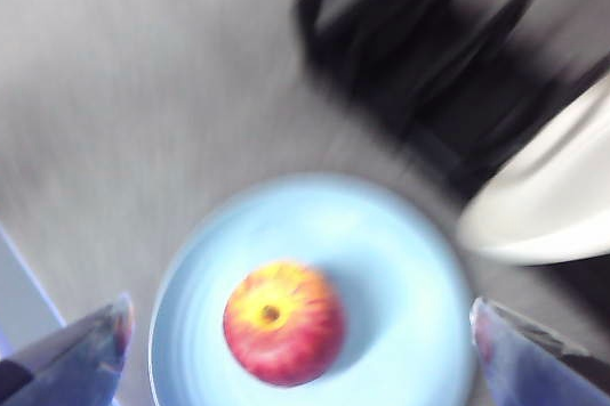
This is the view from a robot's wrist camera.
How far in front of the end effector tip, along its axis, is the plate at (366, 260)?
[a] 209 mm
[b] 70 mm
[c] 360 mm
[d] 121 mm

[a]

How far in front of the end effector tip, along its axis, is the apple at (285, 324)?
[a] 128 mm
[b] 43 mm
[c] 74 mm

[a]

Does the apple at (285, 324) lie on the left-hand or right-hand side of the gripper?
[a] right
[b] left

[b]

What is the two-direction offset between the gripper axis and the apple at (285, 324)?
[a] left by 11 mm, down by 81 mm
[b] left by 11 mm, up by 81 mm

[a]

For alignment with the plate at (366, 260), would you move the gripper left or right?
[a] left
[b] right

[b]

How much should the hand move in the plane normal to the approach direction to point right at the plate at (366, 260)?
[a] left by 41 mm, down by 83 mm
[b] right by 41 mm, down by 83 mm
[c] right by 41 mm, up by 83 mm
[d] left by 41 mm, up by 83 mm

[b]

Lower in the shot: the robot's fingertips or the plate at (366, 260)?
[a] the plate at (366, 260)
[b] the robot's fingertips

[b]

